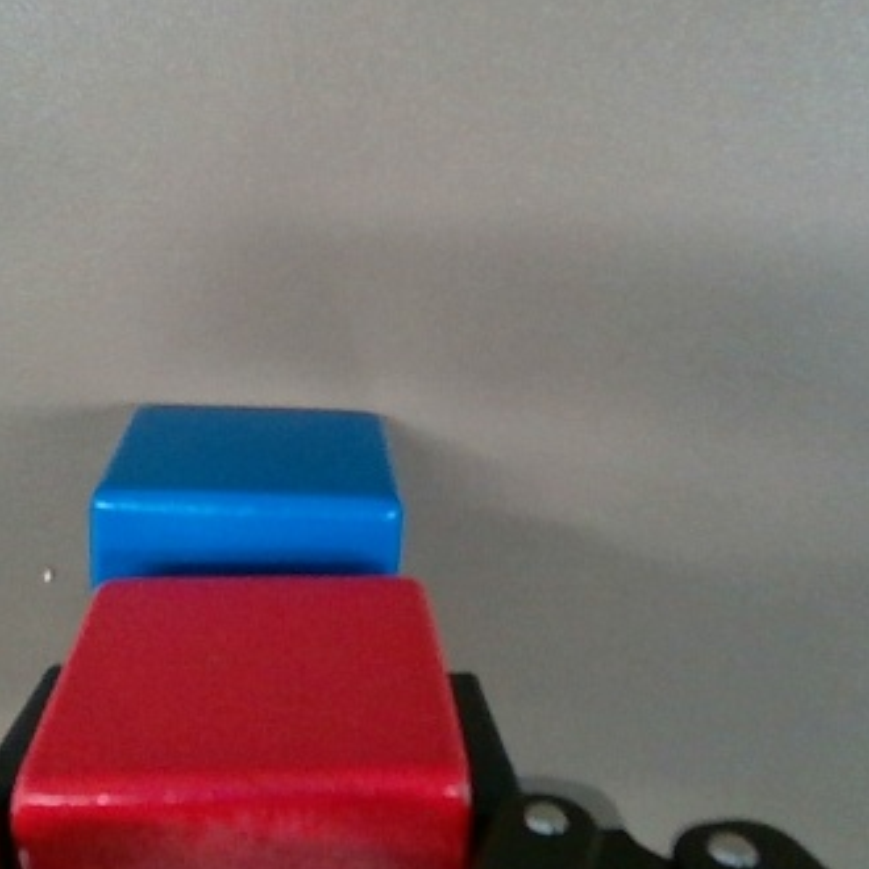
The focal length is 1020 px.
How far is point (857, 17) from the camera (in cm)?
18.5
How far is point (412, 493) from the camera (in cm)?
20.7
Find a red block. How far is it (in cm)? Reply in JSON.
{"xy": [240, 807], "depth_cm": 11.2}
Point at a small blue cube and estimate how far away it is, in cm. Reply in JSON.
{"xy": [217, 491], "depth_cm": 16.2}
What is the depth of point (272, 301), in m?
0.196
